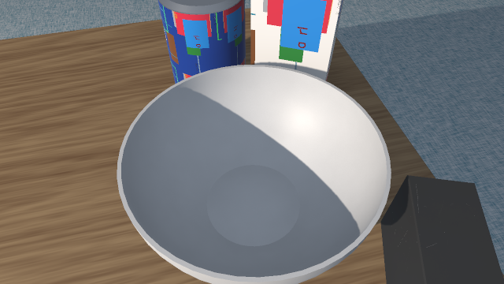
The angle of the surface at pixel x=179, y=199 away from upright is 49°.
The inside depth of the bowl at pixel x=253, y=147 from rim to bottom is 69 millimeters.
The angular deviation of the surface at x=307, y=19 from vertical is 0°.
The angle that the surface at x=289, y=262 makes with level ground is 43°.
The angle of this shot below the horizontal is 49°.
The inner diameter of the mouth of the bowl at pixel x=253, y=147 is 170 millimeters.
